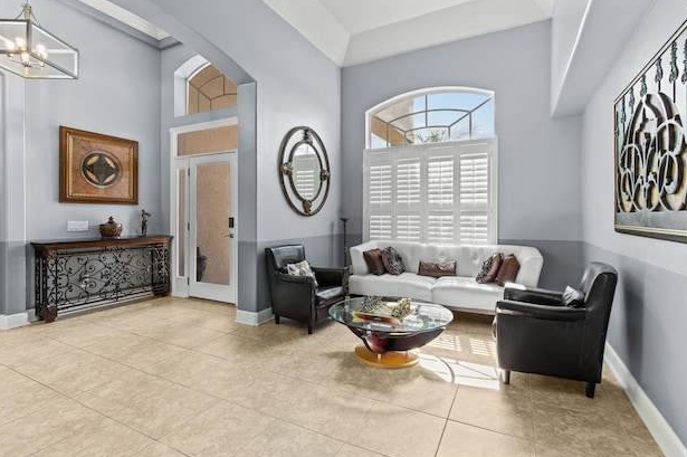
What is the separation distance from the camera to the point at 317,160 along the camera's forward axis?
16.7 ft

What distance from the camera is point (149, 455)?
1791mm

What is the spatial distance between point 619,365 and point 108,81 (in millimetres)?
7050

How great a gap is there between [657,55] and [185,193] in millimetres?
5633

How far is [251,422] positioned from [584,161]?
4.46m

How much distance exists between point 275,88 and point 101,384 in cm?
358

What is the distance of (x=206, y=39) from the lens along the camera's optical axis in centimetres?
326

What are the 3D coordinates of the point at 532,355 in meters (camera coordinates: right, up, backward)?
(1.41, -0.95, -2.46)

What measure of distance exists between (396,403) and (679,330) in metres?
1.69

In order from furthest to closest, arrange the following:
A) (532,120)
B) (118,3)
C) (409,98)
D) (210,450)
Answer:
1. (409,98)
2. (532,120)
3. (118,3)
4. (210,450)

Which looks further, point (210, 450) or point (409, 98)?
point (409, 98)

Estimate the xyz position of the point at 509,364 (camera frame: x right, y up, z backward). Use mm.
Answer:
(1278, -1045, -2529)

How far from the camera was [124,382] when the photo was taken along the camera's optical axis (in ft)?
8.51

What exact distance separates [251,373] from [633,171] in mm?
3276

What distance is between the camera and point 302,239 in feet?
15.7

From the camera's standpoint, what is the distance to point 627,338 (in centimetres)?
255

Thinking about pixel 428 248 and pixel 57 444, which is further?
pixel 428 248

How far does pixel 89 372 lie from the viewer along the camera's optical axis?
2756mm

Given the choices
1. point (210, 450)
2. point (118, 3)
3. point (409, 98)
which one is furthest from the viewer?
point (409, 98)

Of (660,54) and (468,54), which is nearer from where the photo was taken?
(660,54)

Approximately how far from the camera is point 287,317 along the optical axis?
12.8ft

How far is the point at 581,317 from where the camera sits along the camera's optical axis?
2.35m

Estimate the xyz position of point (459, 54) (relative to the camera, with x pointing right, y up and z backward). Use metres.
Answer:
(1.72, 2.59, -4.85)
